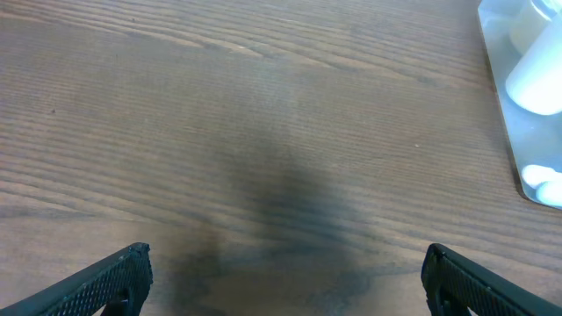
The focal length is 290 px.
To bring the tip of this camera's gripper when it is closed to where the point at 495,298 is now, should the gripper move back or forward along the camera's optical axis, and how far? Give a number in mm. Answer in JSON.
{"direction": "back", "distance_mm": 33}

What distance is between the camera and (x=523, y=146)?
26.2cm

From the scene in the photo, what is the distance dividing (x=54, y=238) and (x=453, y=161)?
0.302m

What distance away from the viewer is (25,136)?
0.694ft

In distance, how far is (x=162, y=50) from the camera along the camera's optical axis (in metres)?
0.276

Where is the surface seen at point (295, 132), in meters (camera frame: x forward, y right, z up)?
(0.242, 0.011, 0.023)

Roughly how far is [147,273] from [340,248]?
131 mm

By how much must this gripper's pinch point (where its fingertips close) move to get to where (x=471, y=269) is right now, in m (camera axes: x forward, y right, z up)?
(-0.023, 0.049, 0.005)

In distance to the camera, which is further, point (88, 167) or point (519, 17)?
point (519, 17)

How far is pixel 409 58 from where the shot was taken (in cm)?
31.2

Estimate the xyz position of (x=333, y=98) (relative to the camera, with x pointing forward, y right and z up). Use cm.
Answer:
(26.7, 4.7, 5.6)

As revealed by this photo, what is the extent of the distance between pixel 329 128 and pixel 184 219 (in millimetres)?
138

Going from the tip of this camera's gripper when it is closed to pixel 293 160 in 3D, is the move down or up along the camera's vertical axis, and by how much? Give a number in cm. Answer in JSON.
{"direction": "up", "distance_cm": 3.3}

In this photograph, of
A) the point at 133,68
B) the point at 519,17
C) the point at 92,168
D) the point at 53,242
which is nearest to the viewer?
the point at 53,242

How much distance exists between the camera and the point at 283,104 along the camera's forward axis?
0.256m

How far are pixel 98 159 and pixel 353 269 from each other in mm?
197

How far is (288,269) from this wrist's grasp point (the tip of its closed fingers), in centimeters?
9.6

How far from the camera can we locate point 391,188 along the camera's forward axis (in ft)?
0.732

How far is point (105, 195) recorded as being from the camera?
0.195 m

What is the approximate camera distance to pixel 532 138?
0.880 ft

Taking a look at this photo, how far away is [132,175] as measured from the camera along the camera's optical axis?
0.671ft

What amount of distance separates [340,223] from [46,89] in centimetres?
26.3

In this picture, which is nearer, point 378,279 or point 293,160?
point 378,279

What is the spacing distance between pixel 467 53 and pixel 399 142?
17.6 centimetres

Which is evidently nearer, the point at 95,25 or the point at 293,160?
the point at 293,160

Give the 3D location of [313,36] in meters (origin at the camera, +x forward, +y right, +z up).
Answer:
(0.313, 0.033, 0.135)

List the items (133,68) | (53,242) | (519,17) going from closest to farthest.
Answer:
(53,242)
(133,68)
(519,17)
